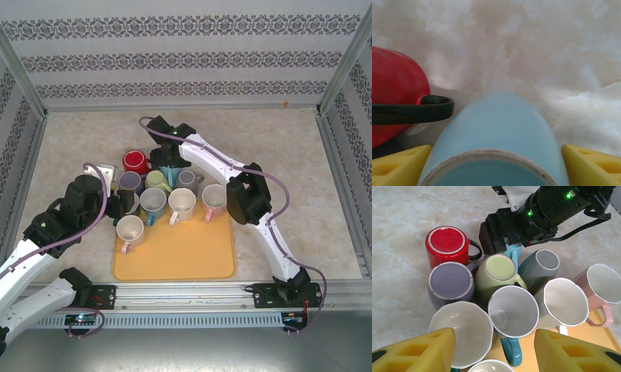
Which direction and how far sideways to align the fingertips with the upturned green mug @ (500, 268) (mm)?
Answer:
9 millimetres to the right
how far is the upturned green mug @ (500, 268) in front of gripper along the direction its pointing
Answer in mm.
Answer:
180 millimetres
